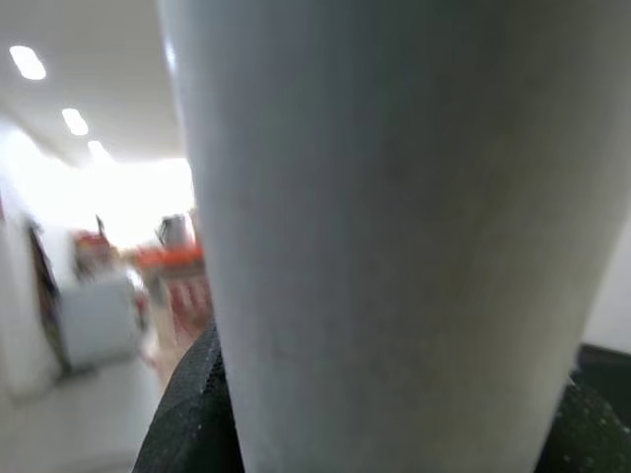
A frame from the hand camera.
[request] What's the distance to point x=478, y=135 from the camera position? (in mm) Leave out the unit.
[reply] 45
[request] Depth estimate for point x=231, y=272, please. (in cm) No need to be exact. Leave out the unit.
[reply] 6
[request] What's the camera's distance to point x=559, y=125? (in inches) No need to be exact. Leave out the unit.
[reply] 2
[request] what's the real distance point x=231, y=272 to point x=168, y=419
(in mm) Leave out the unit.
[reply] 25
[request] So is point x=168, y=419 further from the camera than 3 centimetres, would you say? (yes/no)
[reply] yes
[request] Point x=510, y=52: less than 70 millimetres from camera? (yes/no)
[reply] yes
